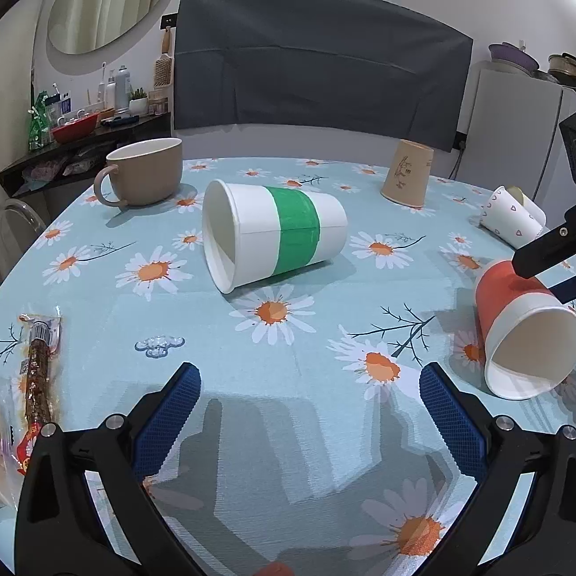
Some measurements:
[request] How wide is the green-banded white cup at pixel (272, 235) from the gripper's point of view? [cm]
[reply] Approx. 5.9 cm
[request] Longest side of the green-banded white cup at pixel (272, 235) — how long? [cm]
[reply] Approx. 10.6 cm
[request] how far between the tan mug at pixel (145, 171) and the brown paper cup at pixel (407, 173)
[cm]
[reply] Approx. 32.8 cm
